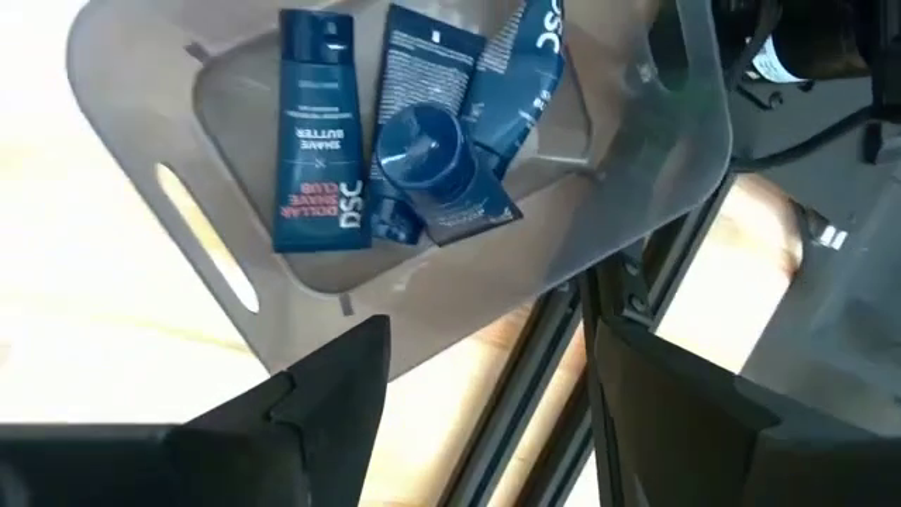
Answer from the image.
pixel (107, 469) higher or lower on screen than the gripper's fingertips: Lower
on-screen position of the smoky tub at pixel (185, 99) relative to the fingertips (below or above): Above
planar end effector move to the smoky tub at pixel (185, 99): 122 millimetres left, then 50 millimetres up
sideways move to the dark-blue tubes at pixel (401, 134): 30 millimetres left
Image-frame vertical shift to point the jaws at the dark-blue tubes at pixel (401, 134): Up
